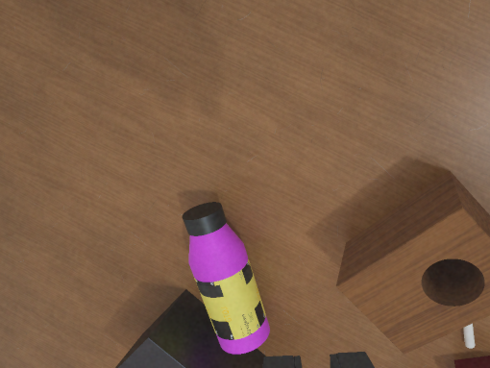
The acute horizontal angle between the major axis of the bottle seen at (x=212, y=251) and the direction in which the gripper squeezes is 78°.
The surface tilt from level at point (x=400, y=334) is 0°.
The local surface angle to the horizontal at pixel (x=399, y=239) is 90°.
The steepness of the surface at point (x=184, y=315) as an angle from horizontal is 90°.
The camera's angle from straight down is 31°.
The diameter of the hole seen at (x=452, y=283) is 3 cm.
